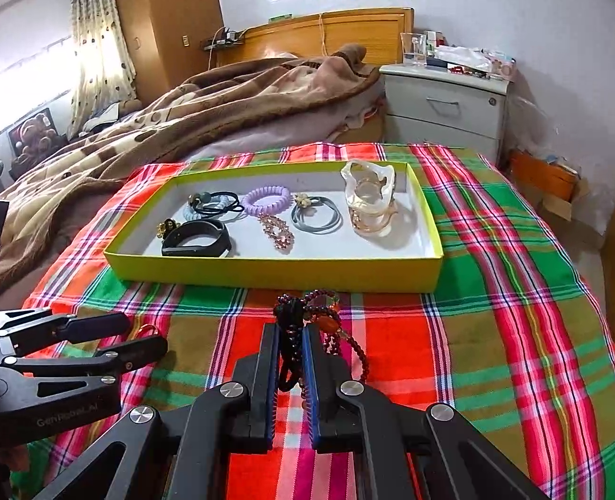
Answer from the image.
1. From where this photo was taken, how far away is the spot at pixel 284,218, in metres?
0.276 m
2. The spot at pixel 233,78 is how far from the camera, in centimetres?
121.0 cm
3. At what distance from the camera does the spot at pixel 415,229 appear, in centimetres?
24.6 cm
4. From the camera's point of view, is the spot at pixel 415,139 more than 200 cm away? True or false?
False
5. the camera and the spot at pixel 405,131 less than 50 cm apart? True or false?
False
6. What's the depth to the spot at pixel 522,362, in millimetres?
138 mm
